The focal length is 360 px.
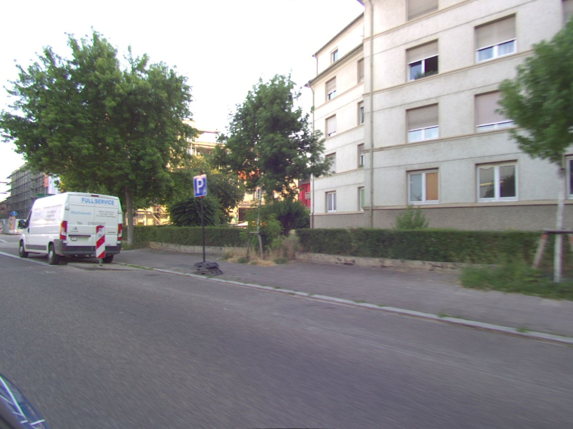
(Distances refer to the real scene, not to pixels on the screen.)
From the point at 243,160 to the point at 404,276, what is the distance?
262 inches

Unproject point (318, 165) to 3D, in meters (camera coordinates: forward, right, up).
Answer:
(12.57, 1.12, 1.68)

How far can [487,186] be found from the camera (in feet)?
60.6

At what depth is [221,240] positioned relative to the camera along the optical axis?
1630 cm

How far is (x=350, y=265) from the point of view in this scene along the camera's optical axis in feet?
37.8

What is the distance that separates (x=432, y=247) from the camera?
988 centimetres

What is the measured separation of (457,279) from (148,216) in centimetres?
4829

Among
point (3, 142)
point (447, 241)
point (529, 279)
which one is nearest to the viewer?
point (529, 279)

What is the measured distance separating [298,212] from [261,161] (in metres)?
5.12

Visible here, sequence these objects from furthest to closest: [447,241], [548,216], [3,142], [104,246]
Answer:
[3,142]
[548,216]
[104,246]
[447,241]

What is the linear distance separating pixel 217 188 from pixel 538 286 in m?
33.3

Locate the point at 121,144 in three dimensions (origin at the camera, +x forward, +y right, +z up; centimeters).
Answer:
(1839, -841, 349)

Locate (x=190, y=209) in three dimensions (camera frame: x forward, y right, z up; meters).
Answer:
(24.91, -6.67, 0.36)

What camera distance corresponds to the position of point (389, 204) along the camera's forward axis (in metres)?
18.2

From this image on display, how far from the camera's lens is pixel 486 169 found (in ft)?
60.7

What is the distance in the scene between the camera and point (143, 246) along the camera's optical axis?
2064 centimetres

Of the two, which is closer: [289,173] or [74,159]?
[289,173]

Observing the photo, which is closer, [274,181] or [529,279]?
[529,279]

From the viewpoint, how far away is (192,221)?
82.5 ft

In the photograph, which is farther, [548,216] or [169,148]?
[169,148]

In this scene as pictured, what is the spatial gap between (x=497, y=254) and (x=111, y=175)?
17.5 meters

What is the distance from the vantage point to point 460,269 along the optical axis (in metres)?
9.30

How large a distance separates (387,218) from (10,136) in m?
18.3
